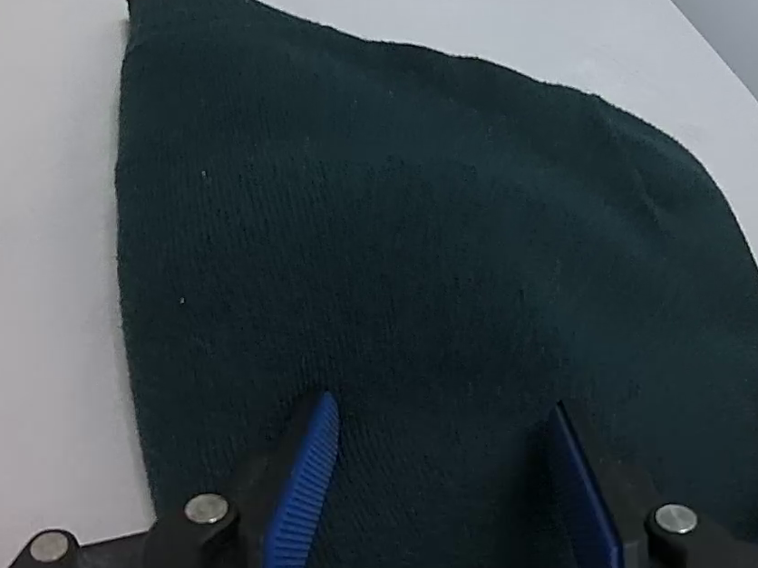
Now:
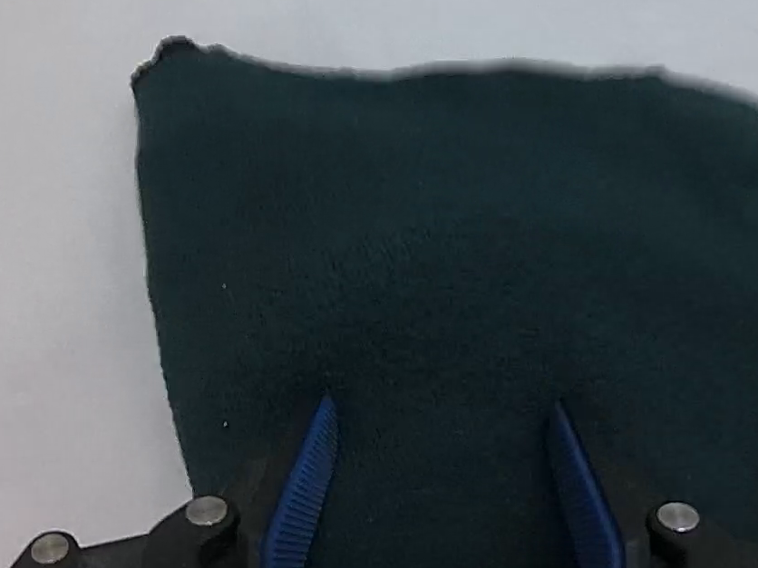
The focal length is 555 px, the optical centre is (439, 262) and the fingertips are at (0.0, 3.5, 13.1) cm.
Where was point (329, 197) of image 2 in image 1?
[313, 125]
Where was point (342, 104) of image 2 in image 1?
[324, 54]
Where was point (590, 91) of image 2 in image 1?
[540, 98]
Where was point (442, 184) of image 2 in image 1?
[415, 136]
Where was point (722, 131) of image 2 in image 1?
[647, 155]
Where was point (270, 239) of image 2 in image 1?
[254, 150]
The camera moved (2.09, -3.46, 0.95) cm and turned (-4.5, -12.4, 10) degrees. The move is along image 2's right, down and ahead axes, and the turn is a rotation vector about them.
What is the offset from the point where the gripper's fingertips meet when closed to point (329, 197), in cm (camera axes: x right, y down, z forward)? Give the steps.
Same point in image 1: (313, 125)
Lens distortion: small
Without the rotation = (313, 125) rotated by (4.5, 12.4, -10) degrees = (408, 96)
Shift in y = 96 - 197 = -101 px
Pixels from centre = 96 - 262 = -166 px
Depth = (focal length · move down - pixels from centre · move ahead) / shift = (555 · (-3.46) - (-166) · 0.95) / (-101) = (-1920.3 - (-157.7)) / (-101) = -1762.6 / (-101) = 17.5 cm
Right of the camera = (x - centre x) · depth / focal length = (329 - 439) · 17.5 / 555 = -3.5 cm
Down from the camera = (y - centre y) · depth / focal length = (197 - 262) · 17.5 / 555 = -2.0 cm
From the fingertips = (right, down, depth) - fingertips = (-3.5, -2.0, 17.5) - (0.0, 3.5, 13.1) = (-3.5, -5.5, 4.4) cm
Between the fingers? no
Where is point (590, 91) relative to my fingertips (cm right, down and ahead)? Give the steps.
Same point in image 1: (540, 98)
Lens distortion: small
Without the rotation = (540, 98) rotated by (4.5, 12.4, -10) degrees = (638, 10)
Shift in y = 10 - 91 = -81 px
Pixels from centre = 10 - 262 = -252 px
Depth = (focal length · move down - pixels from centre · move ahead) / shift = (555 · (-3.46) - (-252) · 0.95) / (-81) = (-1920.3 - (-239.4)) / (-81) = -1680.9 / (-81) = 20.8 cm
Right of the camera ≈ 6.0 cm
Down from the camera ≈ -6.8 cm
From the fingertips = (right, down, depth) - fingertips = (6.0, -6.8, 20.8) - (0.0, 3.5, 13.1) = (6.0, -10.3, 7.7) cm
Between the fingers? no
